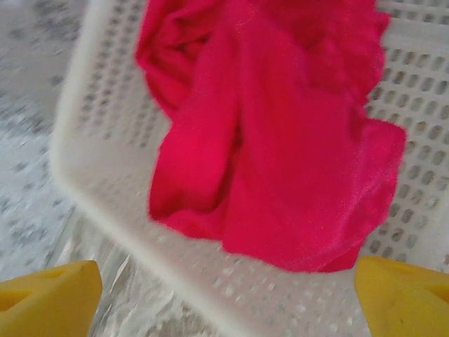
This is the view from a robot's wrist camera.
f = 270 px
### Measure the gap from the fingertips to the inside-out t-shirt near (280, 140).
2.9 inches.

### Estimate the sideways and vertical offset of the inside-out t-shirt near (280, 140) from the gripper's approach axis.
Right by 1.1 inches / up by 1.0 inches.

